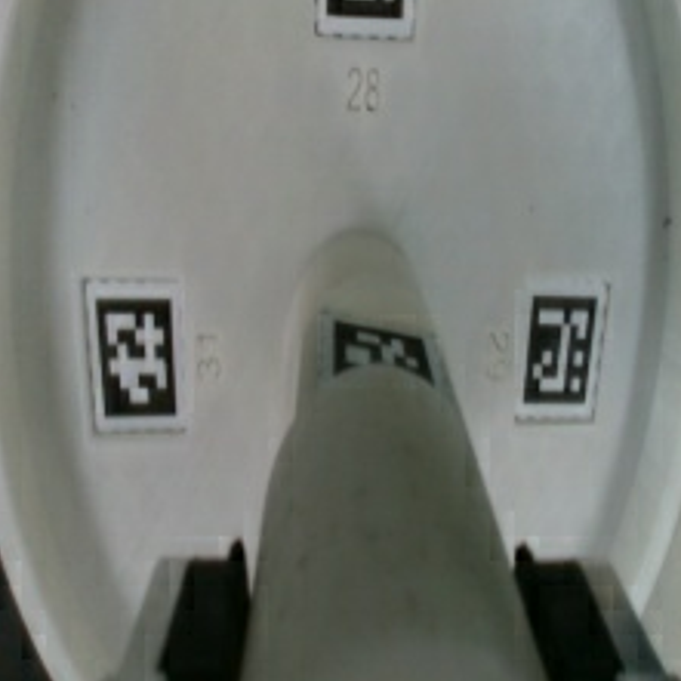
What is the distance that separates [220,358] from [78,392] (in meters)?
0.040

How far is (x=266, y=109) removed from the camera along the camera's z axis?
13.0 centimetres

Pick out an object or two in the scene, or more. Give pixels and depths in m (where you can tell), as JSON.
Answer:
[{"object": "leg", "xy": [374, 457]}, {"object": "disc", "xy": [183, 180], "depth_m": 0.131}]

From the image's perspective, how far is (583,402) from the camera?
0.153 metres

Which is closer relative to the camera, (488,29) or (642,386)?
(488,29)

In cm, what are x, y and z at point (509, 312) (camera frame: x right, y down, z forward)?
(5.1, -0.5, 14.6)

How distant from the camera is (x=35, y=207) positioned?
127 mm

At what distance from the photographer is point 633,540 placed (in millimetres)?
155

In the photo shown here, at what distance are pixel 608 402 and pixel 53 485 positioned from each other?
168mm

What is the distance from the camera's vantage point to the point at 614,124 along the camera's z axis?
137 mm

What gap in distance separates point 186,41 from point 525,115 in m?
0.092

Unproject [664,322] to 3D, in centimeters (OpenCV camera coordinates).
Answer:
(9.8, -0.3, 14.6)

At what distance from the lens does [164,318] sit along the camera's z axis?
138 millimetres

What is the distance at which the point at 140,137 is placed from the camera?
12.8 cm

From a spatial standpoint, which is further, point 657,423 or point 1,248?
point 657,423

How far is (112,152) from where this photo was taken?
128 mm
